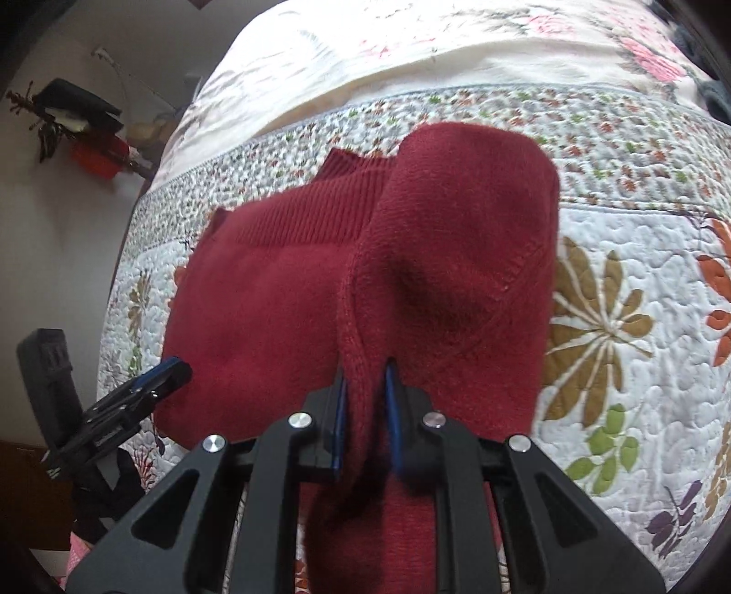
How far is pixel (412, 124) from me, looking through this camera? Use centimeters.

24.7

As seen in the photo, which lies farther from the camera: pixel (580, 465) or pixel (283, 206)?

pixel (283, 206)

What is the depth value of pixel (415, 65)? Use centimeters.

25.9

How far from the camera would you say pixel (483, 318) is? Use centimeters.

12.7

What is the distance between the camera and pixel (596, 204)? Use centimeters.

16.6

